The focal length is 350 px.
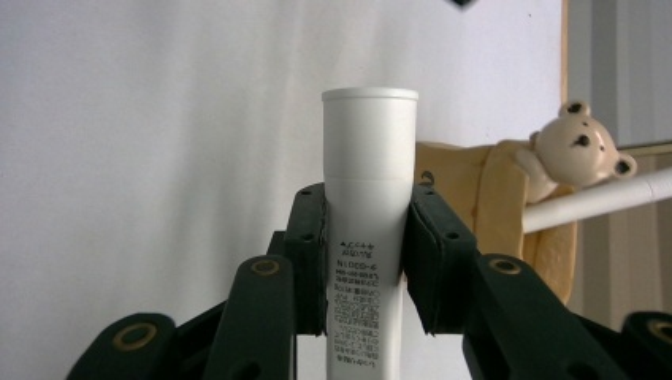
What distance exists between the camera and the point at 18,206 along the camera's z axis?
0.095 meters

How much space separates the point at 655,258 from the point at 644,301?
0.145 meters

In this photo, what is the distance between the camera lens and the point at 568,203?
15.7 centimetres

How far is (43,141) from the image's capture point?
3.91 inches

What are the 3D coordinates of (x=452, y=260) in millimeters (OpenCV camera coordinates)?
(24, 14, 69)

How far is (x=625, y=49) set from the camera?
1.252 metres

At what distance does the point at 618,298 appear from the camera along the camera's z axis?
1.164m

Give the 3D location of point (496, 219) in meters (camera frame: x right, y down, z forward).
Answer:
(0.065, 0.011, 0.137)

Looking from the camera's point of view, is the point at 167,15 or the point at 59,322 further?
the point at 167,15

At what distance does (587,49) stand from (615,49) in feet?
0.298

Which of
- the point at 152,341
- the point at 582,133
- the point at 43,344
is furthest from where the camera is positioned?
the point at 582,133

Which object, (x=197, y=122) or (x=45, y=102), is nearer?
(x=45, y=102)

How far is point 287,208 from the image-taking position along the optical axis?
153mm

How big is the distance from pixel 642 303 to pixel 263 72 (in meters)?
1.483

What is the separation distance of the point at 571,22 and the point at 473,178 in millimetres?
1679

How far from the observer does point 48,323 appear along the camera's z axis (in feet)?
0.320

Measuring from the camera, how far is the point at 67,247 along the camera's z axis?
0.101 m

